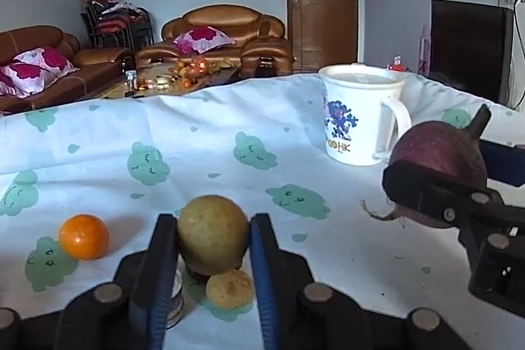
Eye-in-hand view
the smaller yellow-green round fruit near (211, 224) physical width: 2.2 cm
